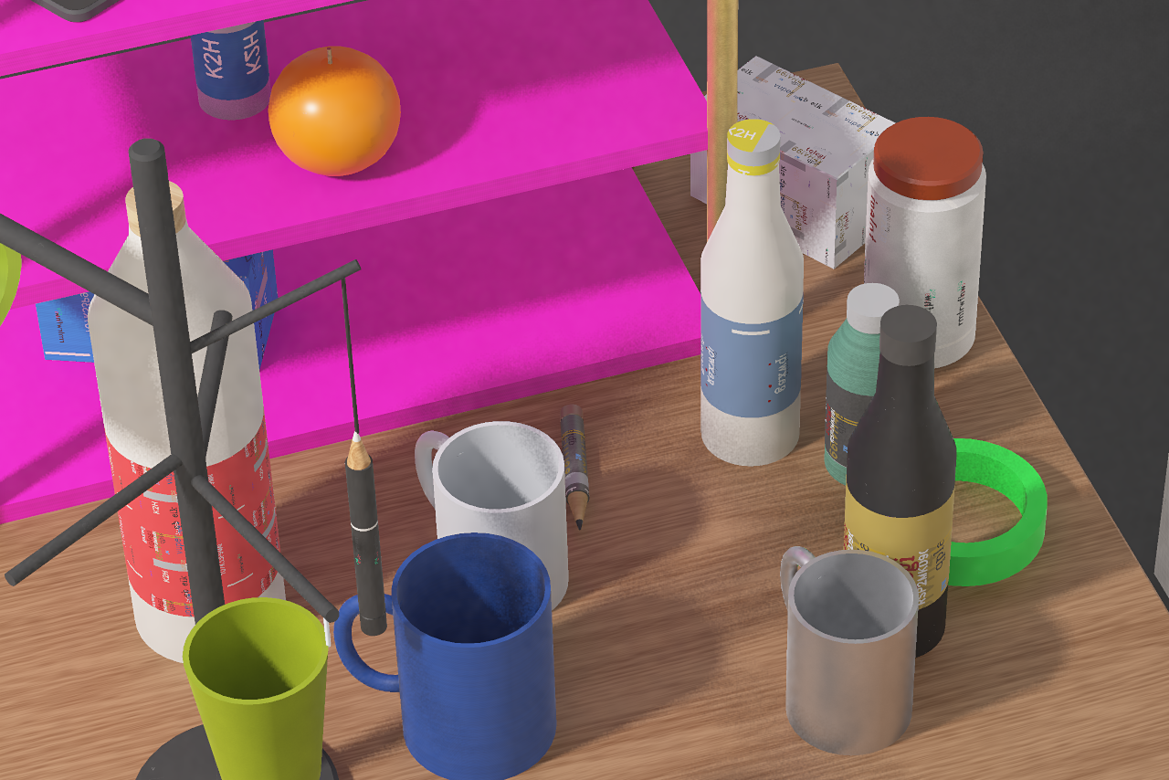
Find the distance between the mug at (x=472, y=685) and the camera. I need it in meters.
About 1.92 meters
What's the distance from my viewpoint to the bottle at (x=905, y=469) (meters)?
About 1.93 meters
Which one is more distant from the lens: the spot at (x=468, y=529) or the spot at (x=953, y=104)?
The spot at (x=953, y=104)
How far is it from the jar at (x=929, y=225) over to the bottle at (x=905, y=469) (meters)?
About 0.24 meters
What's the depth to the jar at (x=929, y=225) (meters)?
About 2.12 meters
